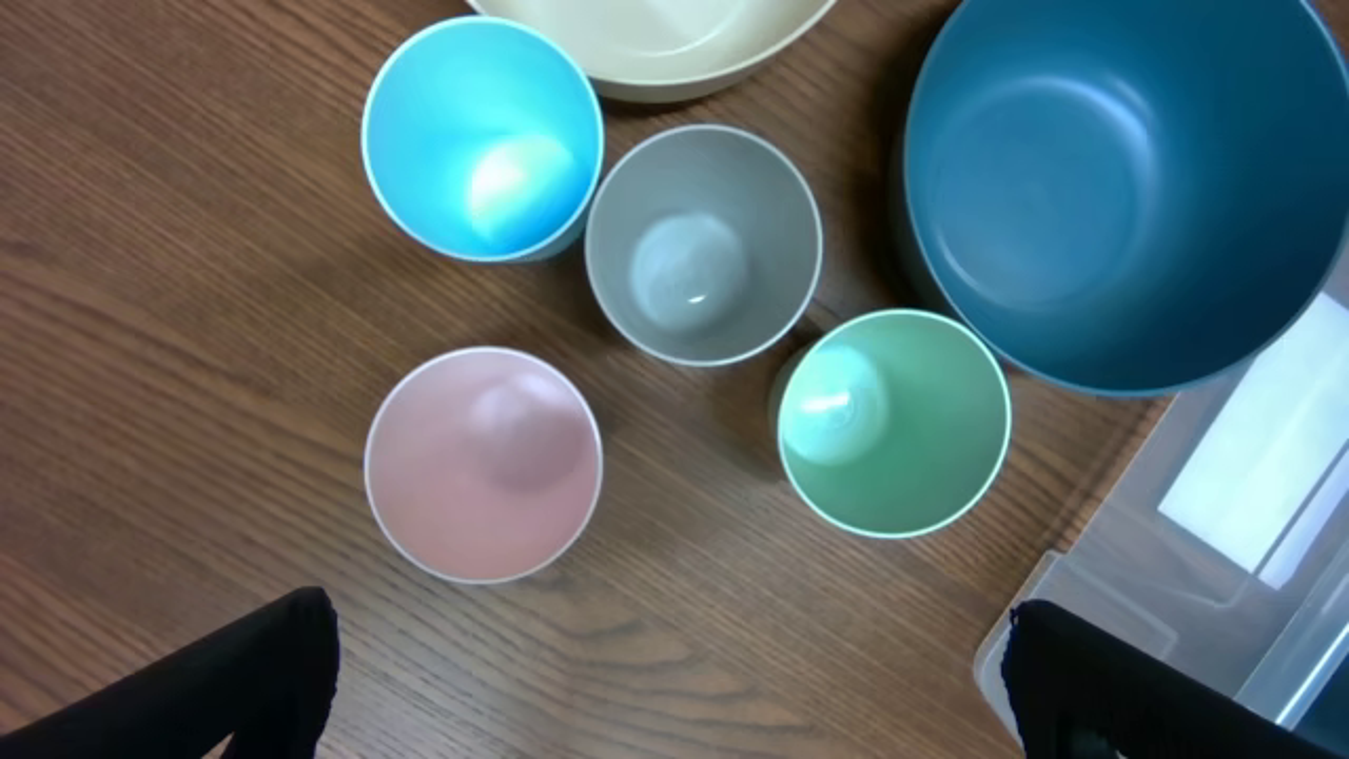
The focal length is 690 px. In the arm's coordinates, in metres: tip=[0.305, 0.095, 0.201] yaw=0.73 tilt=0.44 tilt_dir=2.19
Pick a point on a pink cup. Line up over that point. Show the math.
Pink cup: pixel (485, 456)
Spot straight below the gripper: (651, 447)
Error right in the image ≈ -0.071 m
Error up in the image ≈ -0.003 m
Image right, in the arm's axes = (cos(yaw), sin(yaw)) = (cos(0.73), sin(0.73)) = (0.745, 0.667)
Image up, in the arm's axes = (-sin(yaw), cos(yaw)) = (-0.667, 0.745)
Move = error right × image right + error up × image up = -0.071 × (0.745, 0.667) + (-0.003) × (-0.667, 0.745) = (-0.051, -0.050) m
New position = tip + move = (0.305, 0.095) + (-0.051, -0.050) = (0.254, 0.045) m
Distance to move = √((-0.051)² + (-0.050)²) = 0.071 m
Already lined up (within 0.02 m)? 0.071 ≥ 0.02, so no
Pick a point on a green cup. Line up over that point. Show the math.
Green cup: pixel (892, 401)
Spot straight below the gripper: (651, 447)
Error right in the image ≈ 0.106 m
Error up in the image ≈ 0.021 m
Image right, in the arm's axes = (cos(yaw), sin(yaw)) = (cos(0.73), sin(0.73)) = (0.745, 0.667)
Image up, in the arm's axes = (-sin(yaw), cos(yaw)) = (-0.667, 0.745)
Move = error right × image right + error up × image up = 0.106 × (0.745, 0.667) + 0.021 × (-0.667, 0.745) = (0.065, 0.086) m
New position = tip + move = (0.305, 0.095) + (0.065, 0.086) = (0.370, 0.181) m
Distance to move = √(0.065² + 0.086²) = 0.108 m
Already lined up (within 0.02 m)? 0.108 ≥ 0.02, so no
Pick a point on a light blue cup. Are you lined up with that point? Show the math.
Light blue cup: pixel (479, 125)
Spot straight below the gripper: (651, 447)
Error right in the image ≈ -0.071 m
Error up in the image ≈ 0.133 m
Image right, in the arm's axes = (cos(yaw), sin(yaw)) = (cos(0.73), sin(0.73)) = (0.745, 0.667)
Image up, in the arm's axes = (-sin(yaw), cos(yaw)) = (-0.667, 0.745)
Move = error right × image right + error up × image up = -0.071 × (0.745, 0.667) + 0.133 × (-0.667, 0.745) = (-0.142, 0.052) m
New position = tip + move = (0.305, 0.095) + (-0.142, 0.052) = (0.163, 0.147) m
Distance to move = √((-0.142)² + 0.052²) = 0.151 m
Lined up (within 0.02 m)? 0.151 ≥ 0.02, so no
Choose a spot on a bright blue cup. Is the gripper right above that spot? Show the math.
Bright blue cup: pixel (1126, 140)
Spot straight below the gripper: (651, 447)
Error right in the image ≈ 0.212 m
Error up in the image ≈ 0.140 m
Image right, in the arm's axes = (cos(yaw), sin(yaw)) = (cos(0.73), sin(0.73)) = (0.745, 0.667)
Image up, in the arm's axes = (-sin(yaw), cos(yaw)) = (-0.667, 0.745)
Move = error right × image right + error up × image up = 0.212 × (0.745, 0.667) + 0.140 × (-0.667, 0.745) = (0.065, 0.246) m
New position = tip + move = (0.305, 0.095) + (0.065, 0.246) = (0.370, 0.341) m
Distance to move = √(0.065² + 0.246²) = 0.254 m
Lined up (within 0.02 m)? 0.254 ≥ 0.02, so no
